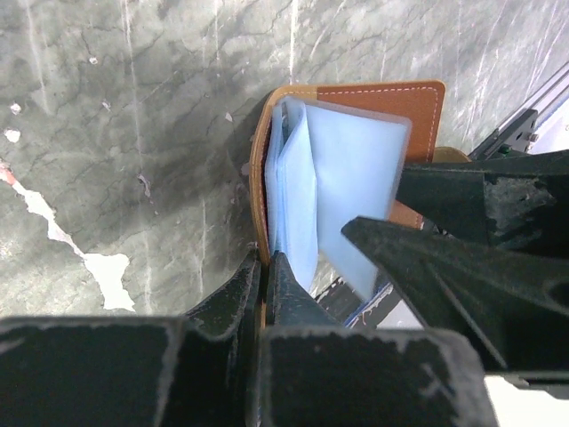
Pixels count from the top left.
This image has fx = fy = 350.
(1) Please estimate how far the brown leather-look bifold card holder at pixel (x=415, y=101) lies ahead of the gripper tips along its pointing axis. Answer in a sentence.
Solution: That'd be 6.1 cm.
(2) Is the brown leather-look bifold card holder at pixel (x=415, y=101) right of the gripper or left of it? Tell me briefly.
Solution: The brown leather-look bifold card holder at pixel (x=415, y=101)? right.
